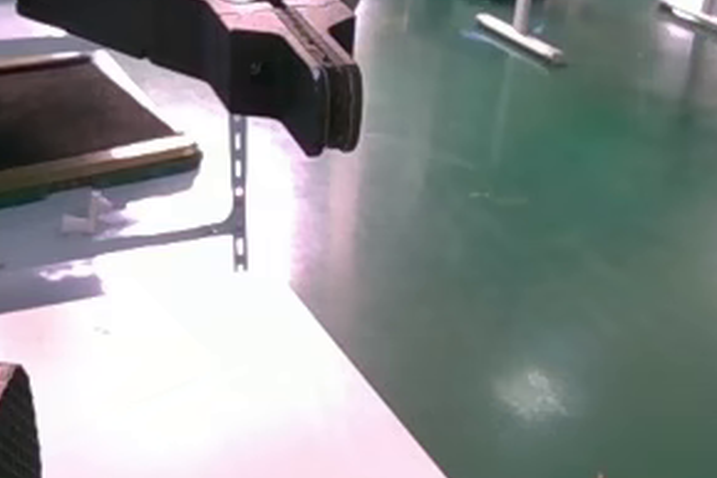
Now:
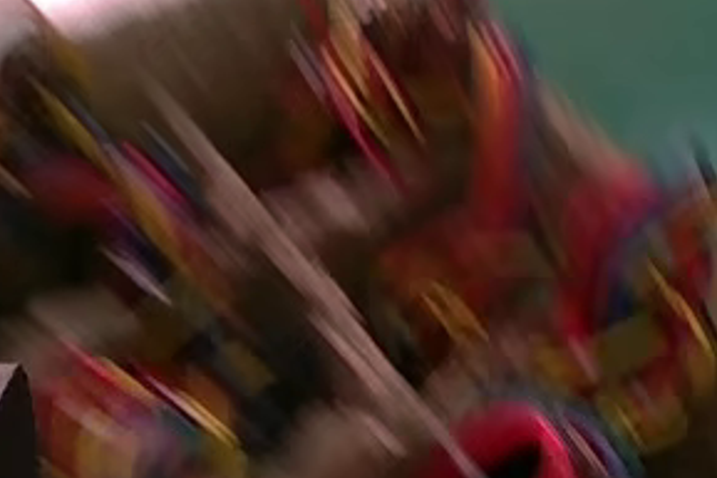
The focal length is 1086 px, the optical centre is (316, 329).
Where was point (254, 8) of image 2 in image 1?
out of view
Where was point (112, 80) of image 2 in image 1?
out of view
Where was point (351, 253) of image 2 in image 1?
out of view
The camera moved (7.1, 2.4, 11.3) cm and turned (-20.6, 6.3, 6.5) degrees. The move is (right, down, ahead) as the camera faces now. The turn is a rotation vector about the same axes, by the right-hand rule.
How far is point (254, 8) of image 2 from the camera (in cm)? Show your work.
Same point in image 1: out of view, so can't triangulate
Depth ≈ 35.9 cm
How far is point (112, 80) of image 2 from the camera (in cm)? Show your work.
Same point in image 1: out of view, so can't triangulate
Depth ≈ 34.8 cm
